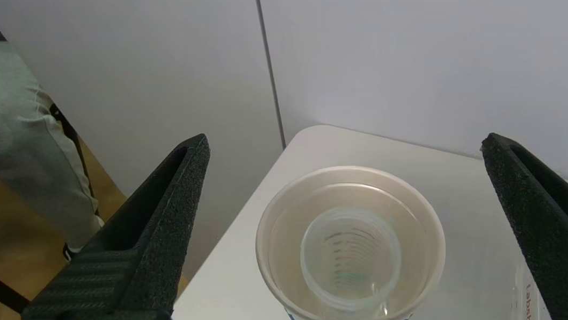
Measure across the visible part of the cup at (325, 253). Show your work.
True size ~ 8.0 cm
Edge pixels: (256, 253), (444, 253)
Apparent size = 444 - 256 = 188 px
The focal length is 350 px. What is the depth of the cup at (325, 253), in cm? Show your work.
Distance = focal length * true size / apparent size = 350 * 8.0 / 188 = 14.9 cm
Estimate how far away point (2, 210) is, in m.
1.28
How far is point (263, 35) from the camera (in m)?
0.31
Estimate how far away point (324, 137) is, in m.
0.34
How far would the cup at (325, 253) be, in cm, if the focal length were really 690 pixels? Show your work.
Distance = focal length * true size / apparent size = 690 * 8.0 / 188 = 29.4 cm
